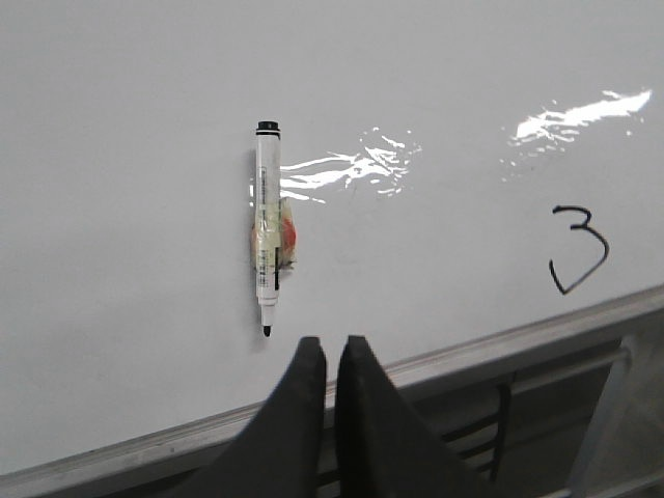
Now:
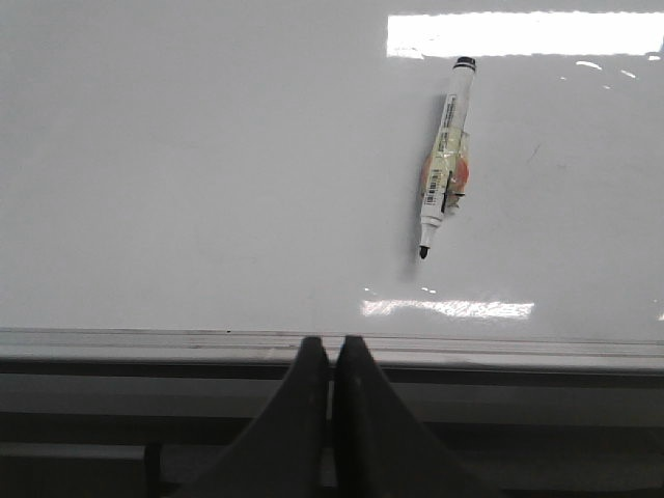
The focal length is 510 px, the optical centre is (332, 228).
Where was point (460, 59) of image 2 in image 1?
[262, 124]
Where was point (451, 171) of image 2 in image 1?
[277, 247]
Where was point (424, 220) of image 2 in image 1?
[262, 301]
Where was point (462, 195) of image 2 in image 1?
[293, 261]
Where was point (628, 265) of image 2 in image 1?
[448, 280]
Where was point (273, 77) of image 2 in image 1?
[58, 169]
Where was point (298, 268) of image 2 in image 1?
[146, 370]
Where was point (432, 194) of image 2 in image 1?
[263, 276]
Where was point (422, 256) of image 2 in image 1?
[267, 334]
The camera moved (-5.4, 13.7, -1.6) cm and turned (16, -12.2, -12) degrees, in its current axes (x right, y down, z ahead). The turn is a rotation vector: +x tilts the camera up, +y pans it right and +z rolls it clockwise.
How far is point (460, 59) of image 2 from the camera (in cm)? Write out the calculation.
In image 1: (262, 124)
Lens distortion: small
Corrected for the turn = (262, 124) rotated by (-16, 12.2, 12) degrees = (379, 267)
Shift in y = 267 - 59 = 208 px
Pixels from centre = 267 - 228 = 39 px
Depth = (focal length * move down - pixels from centre * move ahead) / shift = (510 * 13.7 - 39 * (-1.6)) / 208 = (6987 - (-62.4)) / 208 = 7049.4 / 208 = 33.9 cm
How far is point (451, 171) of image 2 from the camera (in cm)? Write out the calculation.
In image 1: (277, 247)
Lens distortion: small
Corrected for the turn = (277, 247) rotated by (-16, 12.2, 12) degrees = (367, 393)
Shift in y = 393 - 171 = 222 px
Pixels from centre = 393 - 228 = 165 px
Depth = (focal length * move down - pixels from centre * move ahead) / shift = (510 * 13.7 - 165 * (-1.6)) / 222 = (6987 - (-264)) / 222 = 7251 / 222 = 32.7 cm
